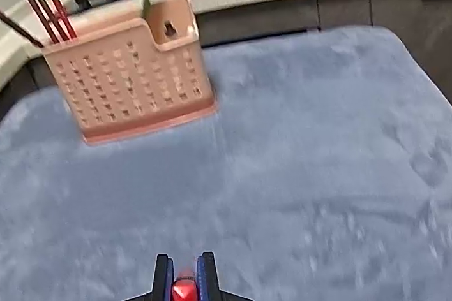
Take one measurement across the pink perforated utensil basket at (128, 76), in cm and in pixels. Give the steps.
Real size ≈ 16.3 cm
Opposite edges: (112, 12), (145, 132)
Apparent size = sqrt((145 - 112)^2 + (132 - 12)^2) = 124 px
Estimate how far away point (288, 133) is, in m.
0.433
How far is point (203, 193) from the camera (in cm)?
40.0
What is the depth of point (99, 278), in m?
0.353
